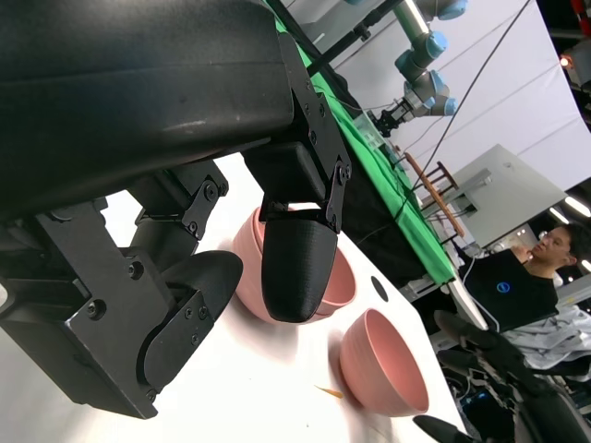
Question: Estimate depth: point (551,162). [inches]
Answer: 95.2 in

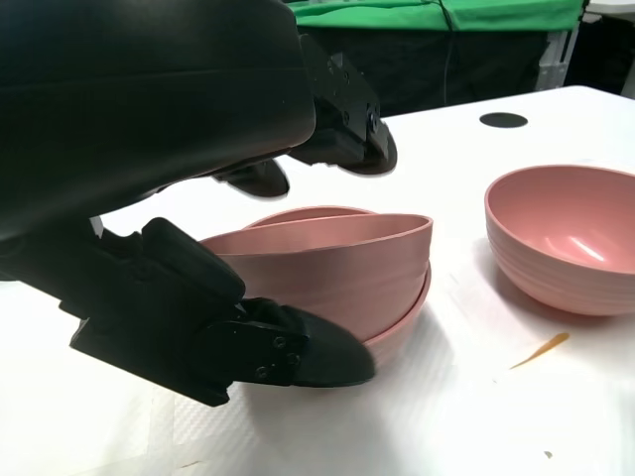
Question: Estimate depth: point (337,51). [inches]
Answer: 31.2 in

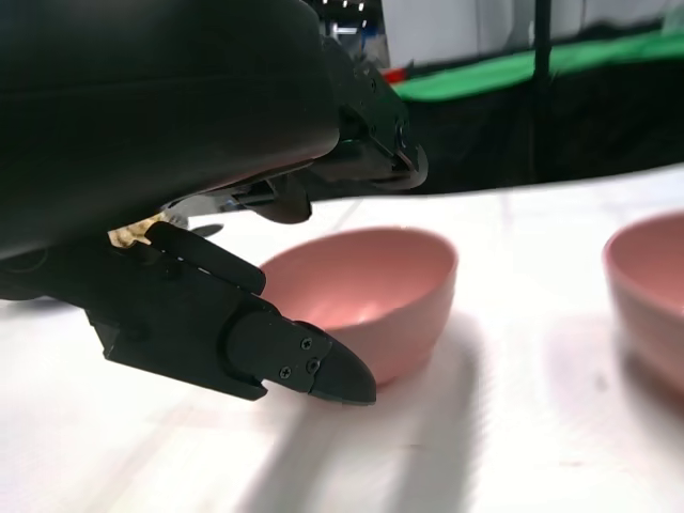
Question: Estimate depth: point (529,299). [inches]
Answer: 10.8 in

